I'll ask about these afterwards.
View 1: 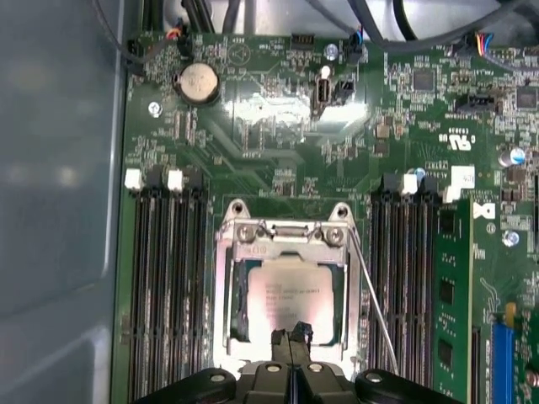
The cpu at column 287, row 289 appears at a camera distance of seventeen centimetres.
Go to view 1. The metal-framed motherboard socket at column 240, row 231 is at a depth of seventeen centimetres.
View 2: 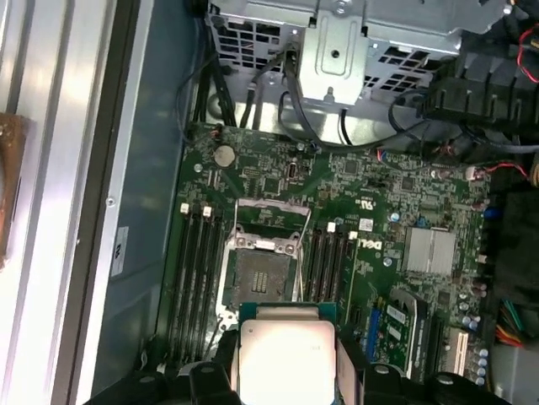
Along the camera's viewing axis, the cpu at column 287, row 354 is fifteen centimetres out.
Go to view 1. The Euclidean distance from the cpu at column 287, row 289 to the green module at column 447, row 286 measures eight centimetres.
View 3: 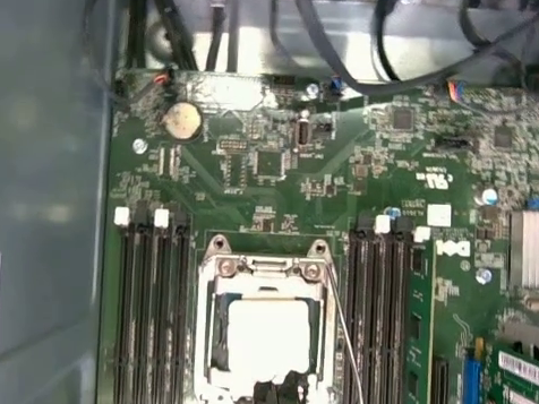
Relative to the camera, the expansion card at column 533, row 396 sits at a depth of twenty centimetres.
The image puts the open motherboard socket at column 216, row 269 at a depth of twenty-four centimetres.
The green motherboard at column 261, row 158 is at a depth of twenty-five centimetres.
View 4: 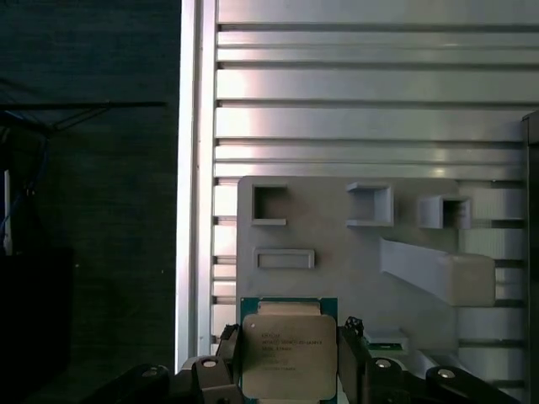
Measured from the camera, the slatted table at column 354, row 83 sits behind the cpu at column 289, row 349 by nineteen centimetres.
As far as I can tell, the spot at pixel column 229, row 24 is thirty-four centimetres from the camera.
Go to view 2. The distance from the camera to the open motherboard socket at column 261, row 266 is thirty-two centimetres.
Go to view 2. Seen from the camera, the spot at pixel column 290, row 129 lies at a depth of thirty-four centimetres.
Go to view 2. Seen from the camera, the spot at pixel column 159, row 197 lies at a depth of twenty-eight centimetres.
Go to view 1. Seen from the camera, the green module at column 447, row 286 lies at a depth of sixteen centimetres.
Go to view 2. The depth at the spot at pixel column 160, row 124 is twenty-five centimetres.
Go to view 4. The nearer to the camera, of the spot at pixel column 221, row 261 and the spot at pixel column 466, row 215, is the spot at pixel column 466, row 215.
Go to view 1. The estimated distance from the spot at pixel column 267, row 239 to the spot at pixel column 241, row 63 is ten centimetres.
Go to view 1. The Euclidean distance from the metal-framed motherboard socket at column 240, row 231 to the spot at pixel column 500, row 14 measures eighteen centimetres.
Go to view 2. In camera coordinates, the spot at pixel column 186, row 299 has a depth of thirty-two centimetres.
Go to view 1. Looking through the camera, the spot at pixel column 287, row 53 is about eighteen centimetres away.
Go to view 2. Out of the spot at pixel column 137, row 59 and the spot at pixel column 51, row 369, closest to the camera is the spot at pixel column 137, row 59.
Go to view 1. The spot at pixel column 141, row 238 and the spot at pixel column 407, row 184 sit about fourteen centimetres from each other.
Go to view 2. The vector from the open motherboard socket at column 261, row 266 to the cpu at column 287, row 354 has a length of seventeen centimetres.
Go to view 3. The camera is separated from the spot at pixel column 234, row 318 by twenty-four centimetres.
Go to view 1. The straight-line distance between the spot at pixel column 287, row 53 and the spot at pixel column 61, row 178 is thirteen centimetres.
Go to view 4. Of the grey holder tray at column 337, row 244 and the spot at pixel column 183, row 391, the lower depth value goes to the spot at pixel column 183, row 391.
